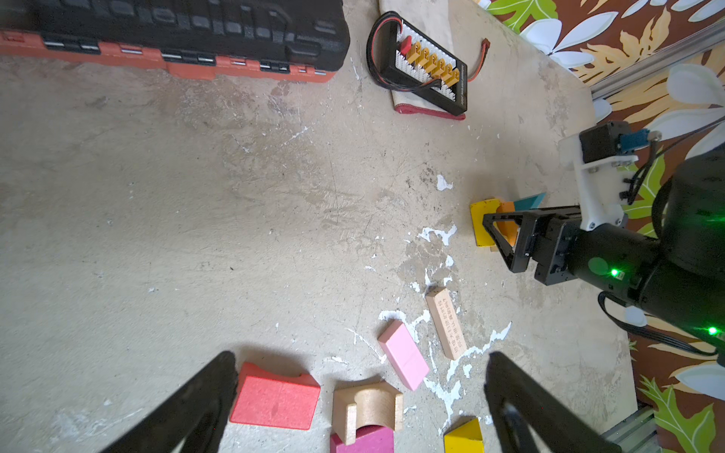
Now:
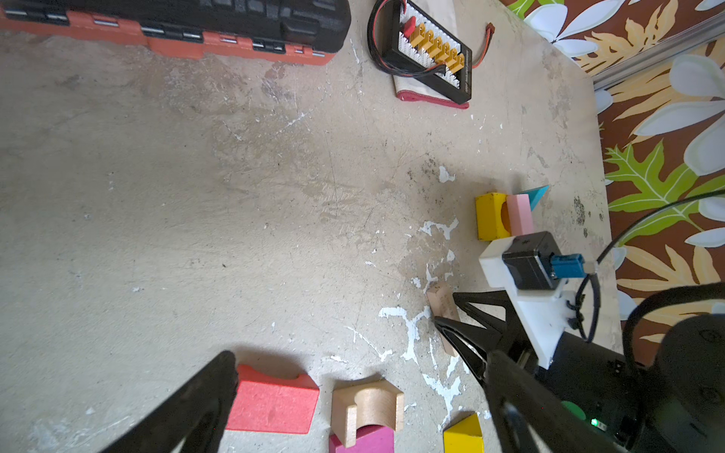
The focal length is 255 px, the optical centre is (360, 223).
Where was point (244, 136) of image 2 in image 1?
[252, 148]
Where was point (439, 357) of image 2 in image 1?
[439, 360]
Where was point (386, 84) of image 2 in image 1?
[385, 98]
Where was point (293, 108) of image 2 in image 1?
[297, 122]
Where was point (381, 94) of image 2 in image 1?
[380, 107]
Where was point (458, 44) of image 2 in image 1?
[453, 60]
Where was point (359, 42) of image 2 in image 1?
[359, 60]
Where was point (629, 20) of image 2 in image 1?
[623, 33]
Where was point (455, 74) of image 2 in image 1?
[451, 87]
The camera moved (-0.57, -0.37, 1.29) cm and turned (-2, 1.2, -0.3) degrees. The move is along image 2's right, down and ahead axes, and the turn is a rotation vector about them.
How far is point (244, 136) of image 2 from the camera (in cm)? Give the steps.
Match in image 1: (252, 148)
Lens distortion: small
Corrected for the turn = (252, 148) rotated by (2, -1.2, 0.3) degrees = (245, 137)
Shift in x = 245 - 244 = 1 px, too small to triangulate
Depth by eye ~ 21.6 cm
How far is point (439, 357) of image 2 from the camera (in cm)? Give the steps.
Match in image 1: (439, 360)
Lens distortion: small, but non-square pixels can throw off triangulation
Depth by eye ~ 29.7 cm
